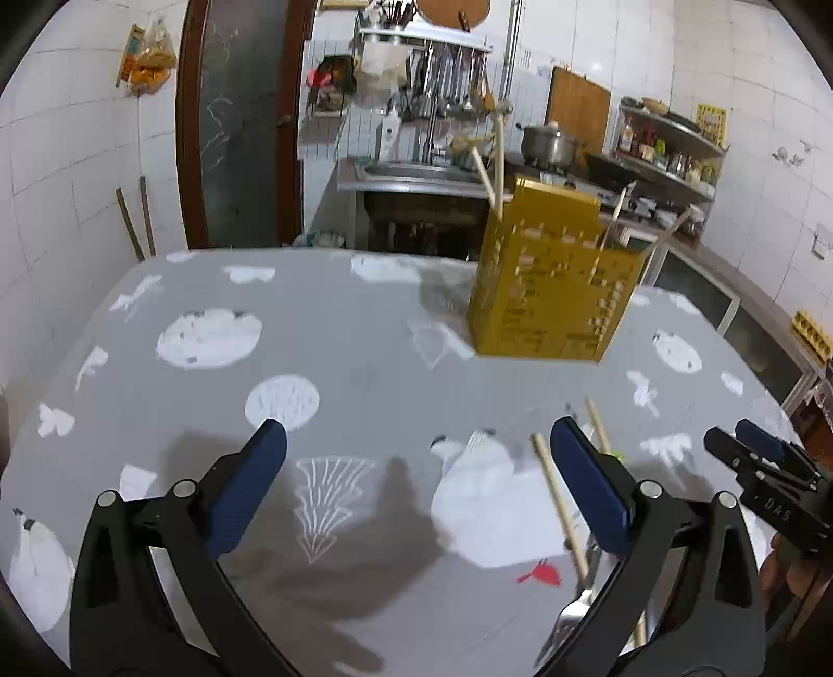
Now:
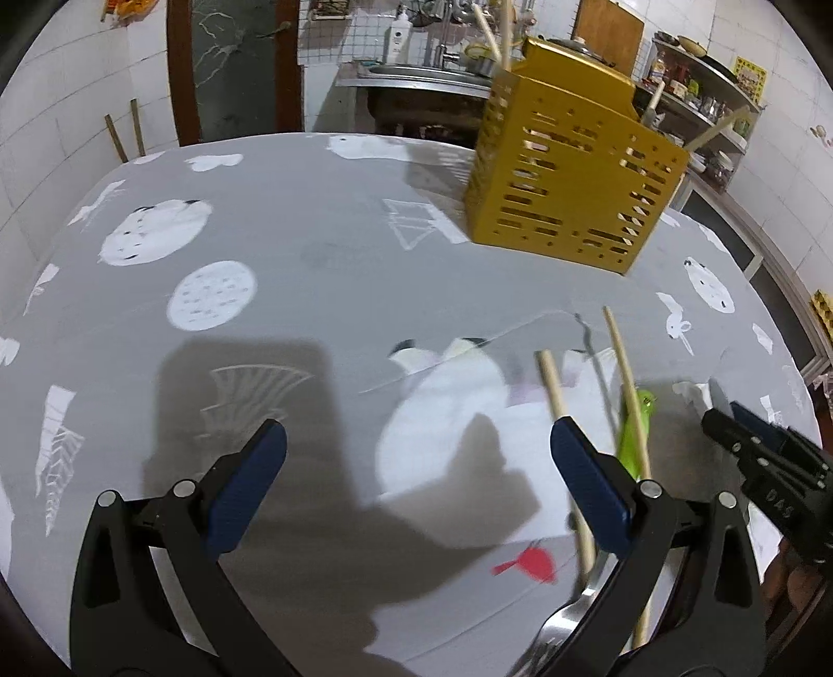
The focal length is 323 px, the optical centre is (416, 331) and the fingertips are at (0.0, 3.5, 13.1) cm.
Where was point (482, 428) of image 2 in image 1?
[499, 490]
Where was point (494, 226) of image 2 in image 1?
[495, 343]
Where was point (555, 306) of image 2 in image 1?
[543, 397]
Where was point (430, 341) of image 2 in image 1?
[456, 435]
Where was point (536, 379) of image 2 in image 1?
[533, 454]
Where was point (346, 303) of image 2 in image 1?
[392, 412]
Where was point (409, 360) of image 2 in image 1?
[444, 449]
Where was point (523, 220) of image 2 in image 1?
[516, 335]
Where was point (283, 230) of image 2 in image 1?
[331, 351]
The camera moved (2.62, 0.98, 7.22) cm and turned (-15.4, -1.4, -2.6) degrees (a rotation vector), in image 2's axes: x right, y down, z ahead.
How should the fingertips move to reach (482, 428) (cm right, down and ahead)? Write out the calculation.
Same point in image 1: (499, 490)
Lens distortion: too large to triangulate
Depth by eye ≈ 14.5 cm
Right of the camera ≈ 3.1 cm
Down from the camera ≈ 4.5 cm
From the fingertips = (right, down, depth) - fingertips = (3.1, 4.5, 14.5) - (0.0, 3.5, 13.1) = (3.1, 1.0, 1.4) cm
Is that point where the fingertips would close? maybe
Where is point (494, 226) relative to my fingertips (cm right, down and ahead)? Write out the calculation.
Same point in image 1: (495, 343)
Lens distortion: too large to triangulate
Depth by eye ≈ 22.1 cm
Right of the camera ≈ 5.6 cm
Down from the camera ≈ -7.6 cm
From the fingertips = (right, down, depth) - fingertips = (5.6, -7.6, 22.1) - (0.0, 3.5, 13.1) = (5.6, -11.1, 9.0) cm
Is that point where the fingertips would close? no
